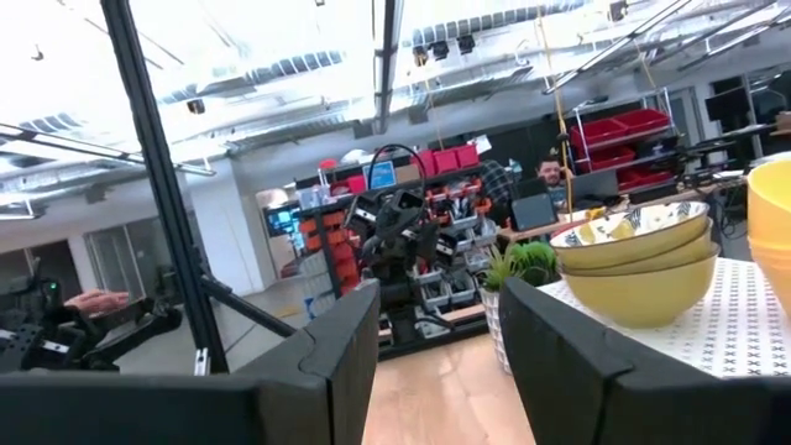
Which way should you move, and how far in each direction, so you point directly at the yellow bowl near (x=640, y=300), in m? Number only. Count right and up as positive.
[0.168, -0.099]
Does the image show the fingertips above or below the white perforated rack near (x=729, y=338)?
above
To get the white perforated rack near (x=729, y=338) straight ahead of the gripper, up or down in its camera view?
down
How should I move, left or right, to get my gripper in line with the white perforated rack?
right
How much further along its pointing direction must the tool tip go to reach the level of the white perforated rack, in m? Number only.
0.131
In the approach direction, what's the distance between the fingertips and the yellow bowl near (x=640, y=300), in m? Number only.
0.159
